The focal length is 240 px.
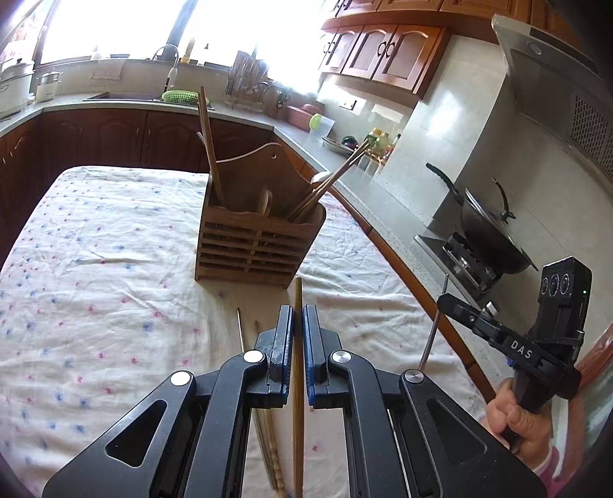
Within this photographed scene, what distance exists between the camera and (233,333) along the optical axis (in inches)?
10.35

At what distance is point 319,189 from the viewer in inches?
11.92

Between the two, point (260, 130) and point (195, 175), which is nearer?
point (195, 175)

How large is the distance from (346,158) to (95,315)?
125.5 centimetres

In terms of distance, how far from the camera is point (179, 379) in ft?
0.20

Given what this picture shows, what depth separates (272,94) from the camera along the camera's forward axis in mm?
1394

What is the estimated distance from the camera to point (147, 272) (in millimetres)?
272

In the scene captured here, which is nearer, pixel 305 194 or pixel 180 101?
pixel 305 194

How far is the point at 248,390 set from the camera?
2.51 inches

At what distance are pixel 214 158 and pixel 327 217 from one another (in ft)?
1.37

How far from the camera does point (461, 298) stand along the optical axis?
1.484 feet

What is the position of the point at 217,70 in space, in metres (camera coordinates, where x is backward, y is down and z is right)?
(-1.239, -1.277, -0.543)

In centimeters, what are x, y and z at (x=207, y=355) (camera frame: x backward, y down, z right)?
(-22.7, 11.2, -9.5)

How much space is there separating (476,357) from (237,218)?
0.52 meters

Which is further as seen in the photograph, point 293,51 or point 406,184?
point 293,51

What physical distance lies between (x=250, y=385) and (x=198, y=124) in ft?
4.27

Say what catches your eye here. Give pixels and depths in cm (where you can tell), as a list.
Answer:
- wooden utensil holder (257, 245): 29.0 cm
- stove (468, 263): 56.8 cm
- wooden chopstick (297, 368)
- metal chopstick (240, 330): 26.8 cm
- white flowered tablecloth (96, 268): 23.2 cm

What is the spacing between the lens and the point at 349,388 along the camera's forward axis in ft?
0.21
